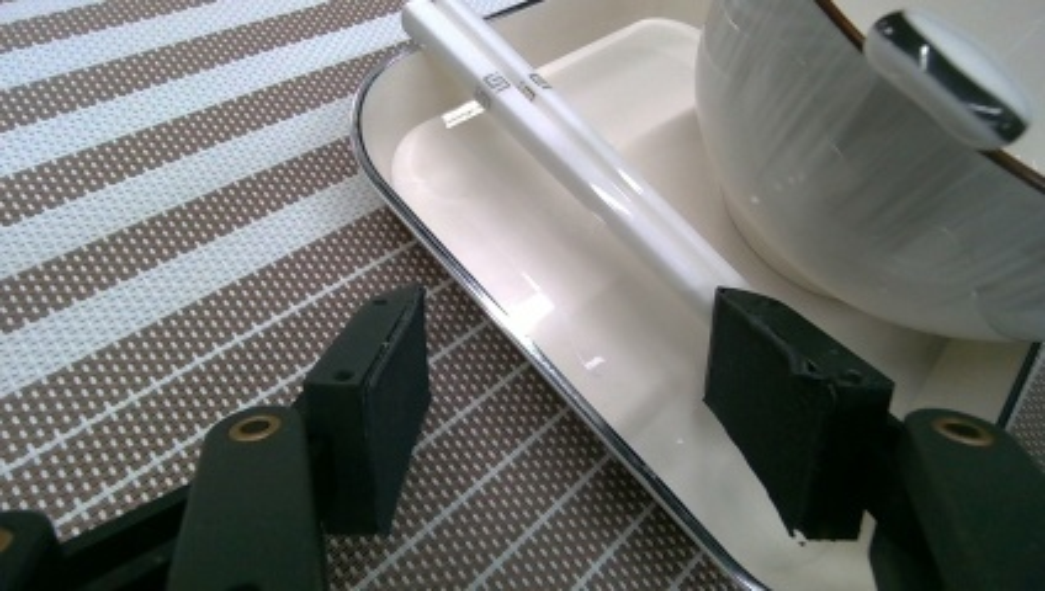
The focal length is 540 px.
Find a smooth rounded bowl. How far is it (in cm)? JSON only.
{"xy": [866, 185], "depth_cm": 8.4}
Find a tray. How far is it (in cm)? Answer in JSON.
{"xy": [518, 185], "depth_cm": 13.3}
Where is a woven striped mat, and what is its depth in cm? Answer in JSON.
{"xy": [158, 173], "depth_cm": 11.5}
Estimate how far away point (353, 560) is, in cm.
9.1
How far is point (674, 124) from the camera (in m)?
0.158
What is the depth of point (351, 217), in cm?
12.1
